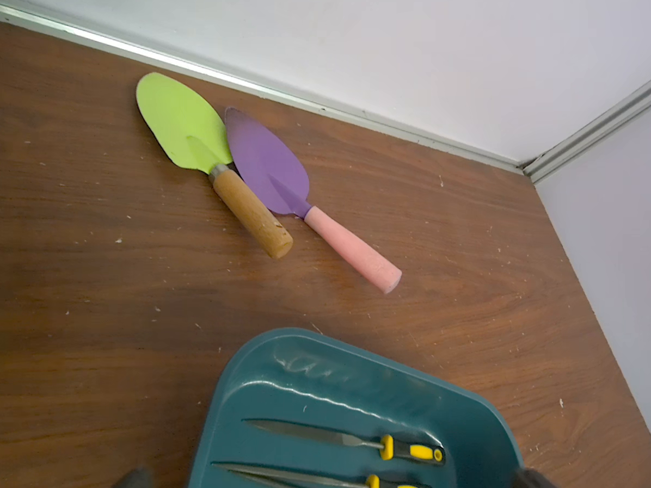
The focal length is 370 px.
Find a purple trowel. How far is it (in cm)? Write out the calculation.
Pixel: (270, 167)
Endpoints: (224, 119), (377, 286)
Apparent size = sqrt((377 - 224)^2 + (286 - 119)^2) = 226 px
Physical size: about 20.1 cm
Depth = focal length * physical size / apparent size = 370 * 20.1 / 226 = 32.9 cm
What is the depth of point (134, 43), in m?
0.330
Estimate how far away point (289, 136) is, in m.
0.391
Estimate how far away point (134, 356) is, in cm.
23.4
